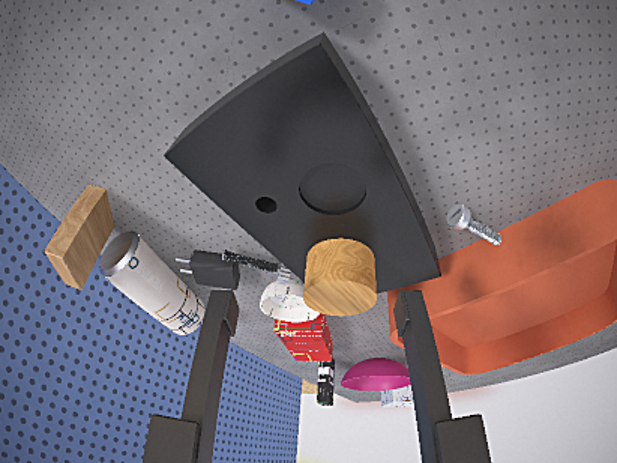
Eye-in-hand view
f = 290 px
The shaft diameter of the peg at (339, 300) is 1.9 inches.
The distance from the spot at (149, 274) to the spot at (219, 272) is 2.7 inches.
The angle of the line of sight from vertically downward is 48 deg.
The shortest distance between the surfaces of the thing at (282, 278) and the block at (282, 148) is 0.5 inches.
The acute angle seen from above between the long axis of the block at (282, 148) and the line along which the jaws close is 58 deg.
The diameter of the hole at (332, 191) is 1.5 inches.
